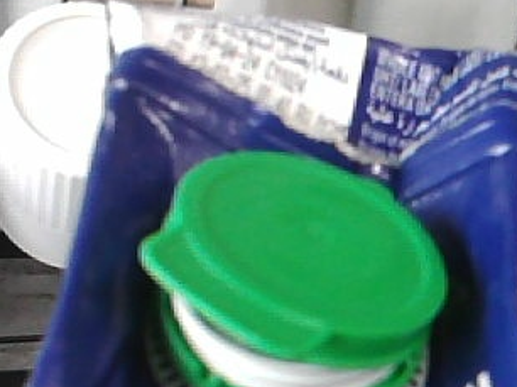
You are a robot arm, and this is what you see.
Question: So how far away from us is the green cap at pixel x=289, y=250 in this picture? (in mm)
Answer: It's about 79 mm away.

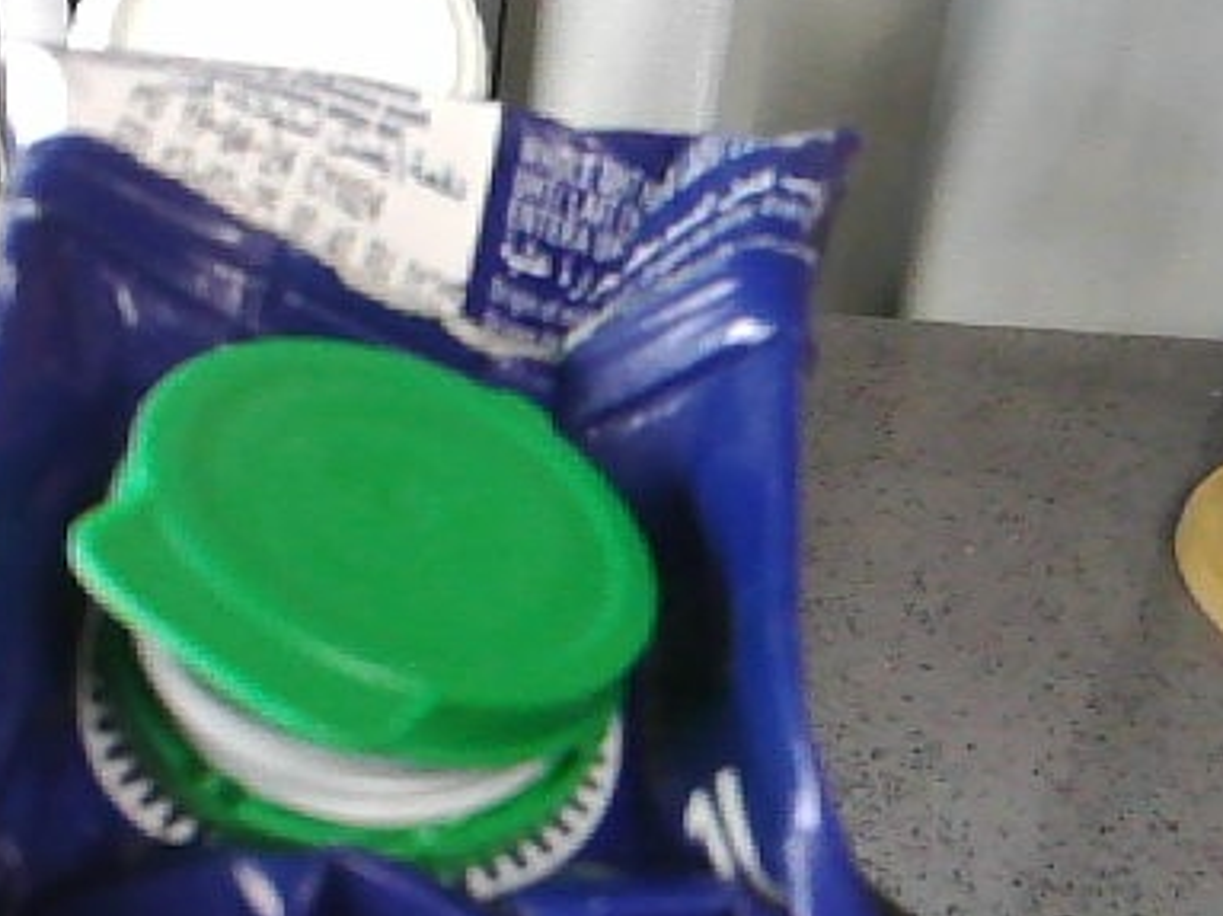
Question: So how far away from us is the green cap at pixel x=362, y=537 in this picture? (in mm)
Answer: It's about 79 mm away.

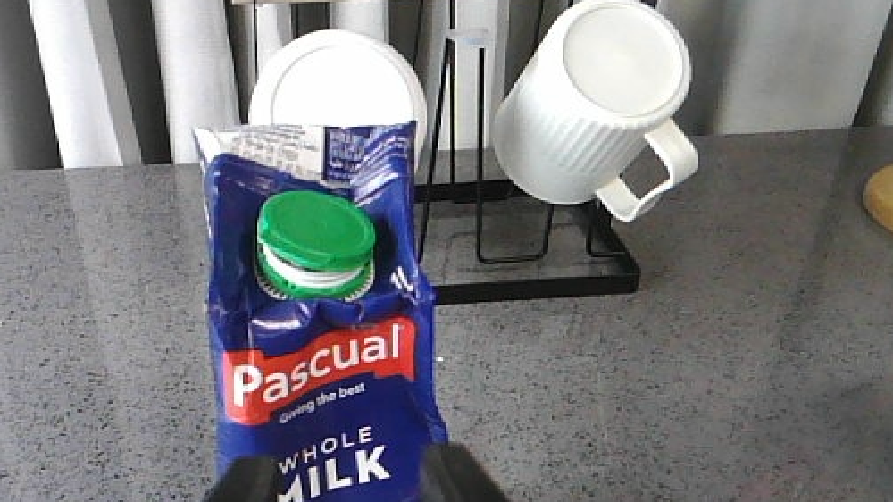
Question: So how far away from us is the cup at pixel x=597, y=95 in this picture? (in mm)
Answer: It's about 429 mm away.

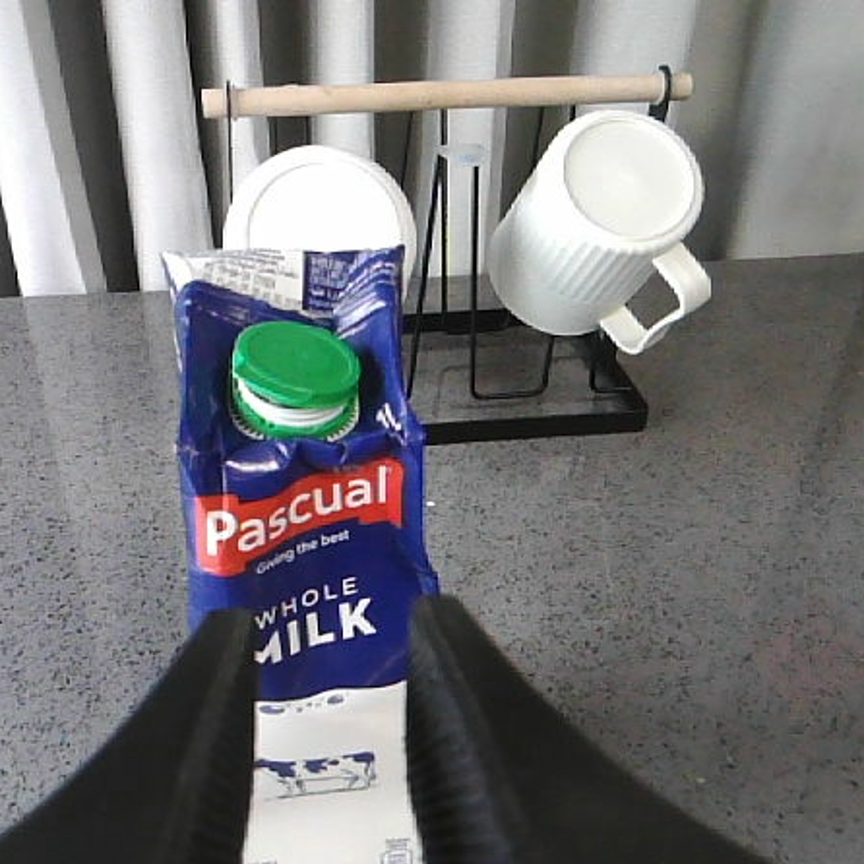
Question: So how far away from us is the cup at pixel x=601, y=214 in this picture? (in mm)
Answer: It's about 428 mm away.

